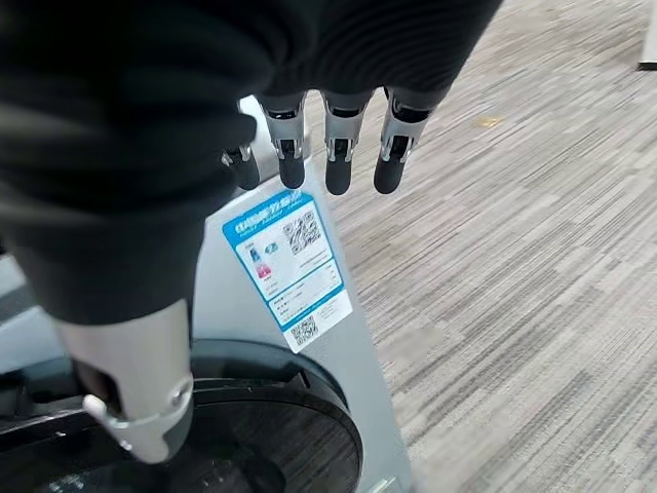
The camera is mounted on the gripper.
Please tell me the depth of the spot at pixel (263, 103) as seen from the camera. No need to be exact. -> 11 cm
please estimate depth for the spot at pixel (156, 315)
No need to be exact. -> 7 cm
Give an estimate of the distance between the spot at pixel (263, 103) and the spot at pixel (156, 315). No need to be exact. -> 8 cm
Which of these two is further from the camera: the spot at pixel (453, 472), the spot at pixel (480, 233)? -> The spot at pixel (480, 233)
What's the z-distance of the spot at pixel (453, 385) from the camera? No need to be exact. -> 68 cm
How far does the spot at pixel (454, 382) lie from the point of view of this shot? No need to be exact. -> 69 cm
